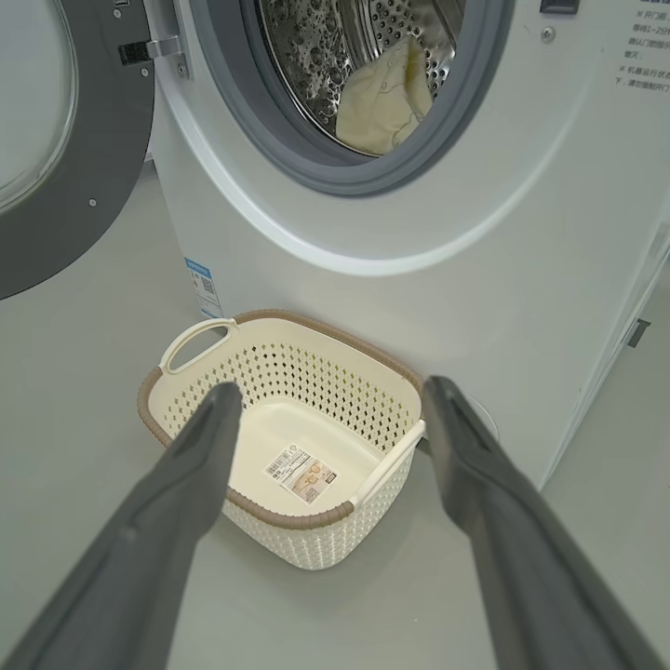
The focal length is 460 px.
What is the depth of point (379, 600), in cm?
44.5
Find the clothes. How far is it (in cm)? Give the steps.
Position in the image: (381, 99)
Edges: (338, 139), (426, 69)
Span in the image = √((426 − 338)² + (139 − 69)²) = 112 px
True span ≈ 12.4 cm
Depth = focal length × true span ÷ span in the image = 460 × 12.4 ÷ 112 = 50.9 cm
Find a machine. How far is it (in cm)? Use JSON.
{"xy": [483, 260], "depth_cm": 37.3}
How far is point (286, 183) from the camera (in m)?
0.50
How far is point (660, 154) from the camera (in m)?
0.26
